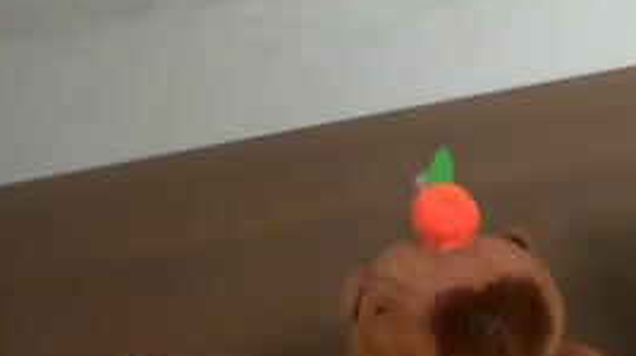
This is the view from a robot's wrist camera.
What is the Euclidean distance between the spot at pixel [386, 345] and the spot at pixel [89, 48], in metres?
0.446 metres.
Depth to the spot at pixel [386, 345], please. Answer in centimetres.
24.5 centimetres.
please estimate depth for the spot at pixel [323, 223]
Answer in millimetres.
497 millimetres.
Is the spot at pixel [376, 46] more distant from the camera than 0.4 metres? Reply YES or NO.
YES.
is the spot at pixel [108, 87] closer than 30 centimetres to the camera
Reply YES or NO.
NO.
